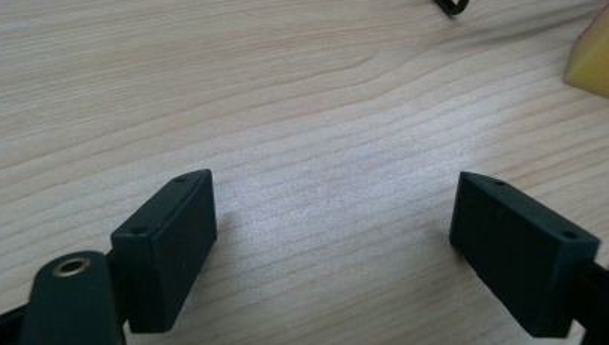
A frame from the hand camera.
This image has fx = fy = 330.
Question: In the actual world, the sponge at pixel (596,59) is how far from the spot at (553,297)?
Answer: About 4.3 inches

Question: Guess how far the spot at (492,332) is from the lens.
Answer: About 3.6 inches

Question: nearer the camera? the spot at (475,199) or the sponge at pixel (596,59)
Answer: The spot at (475,199)

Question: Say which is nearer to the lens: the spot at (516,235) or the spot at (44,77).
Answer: The spot at (516,235)

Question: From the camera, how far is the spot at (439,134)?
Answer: About 4.9 inches

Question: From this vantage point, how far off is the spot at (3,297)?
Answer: About 3.7 inches

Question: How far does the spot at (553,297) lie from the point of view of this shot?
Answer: About 2.5 inches

